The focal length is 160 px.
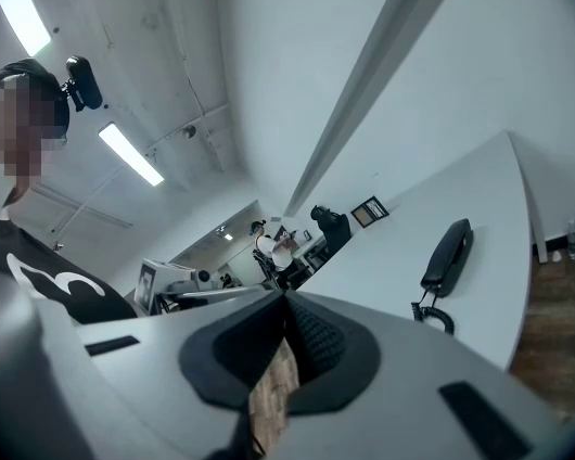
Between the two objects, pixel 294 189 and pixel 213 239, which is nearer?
pixel 294 189

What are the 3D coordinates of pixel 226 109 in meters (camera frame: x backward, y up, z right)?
(-1.810, 1.614, -0.855)

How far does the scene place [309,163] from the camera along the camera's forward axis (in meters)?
1.388

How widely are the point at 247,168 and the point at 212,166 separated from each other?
73.6 centimetres

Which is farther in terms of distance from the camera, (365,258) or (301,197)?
(301,197)

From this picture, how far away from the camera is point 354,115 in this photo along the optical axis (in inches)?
33.37

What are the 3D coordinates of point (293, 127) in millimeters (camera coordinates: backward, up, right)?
(-1189, 838, 43)

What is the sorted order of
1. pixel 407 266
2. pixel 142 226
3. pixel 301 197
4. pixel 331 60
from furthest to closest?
pixel 142 226
pixel 301 197
pixel 331 60
pixel 407 266

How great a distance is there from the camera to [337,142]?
3.658 ft

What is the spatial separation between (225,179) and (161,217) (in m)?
1.463

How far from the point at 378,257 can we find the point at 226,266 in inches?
156.38

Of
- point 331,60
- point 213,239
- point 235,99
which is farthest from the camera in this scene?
point 213,239

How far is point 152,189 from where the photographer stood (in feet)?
7.666

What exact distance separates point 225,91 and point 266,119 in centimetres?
86.3

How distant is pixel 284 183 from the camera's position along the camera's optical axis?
2040 millimetres

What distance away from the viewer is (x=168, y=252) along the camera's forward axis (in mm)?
2701

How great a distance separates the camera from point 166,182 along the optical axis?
244.3cm

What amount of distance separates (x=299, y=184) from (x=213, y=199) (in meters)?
1.987

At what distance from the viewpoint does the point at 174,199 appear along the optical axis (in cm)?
282.5

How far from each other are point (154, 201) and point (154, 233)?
628mm

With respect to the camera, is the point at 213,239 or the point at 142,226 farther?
the point at 213,239

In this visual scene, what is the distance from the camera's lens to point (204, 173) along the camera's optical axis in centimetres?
294.6

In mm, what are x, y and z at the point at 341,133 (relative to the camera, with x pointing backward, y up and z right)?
(-1033, 693, 389)
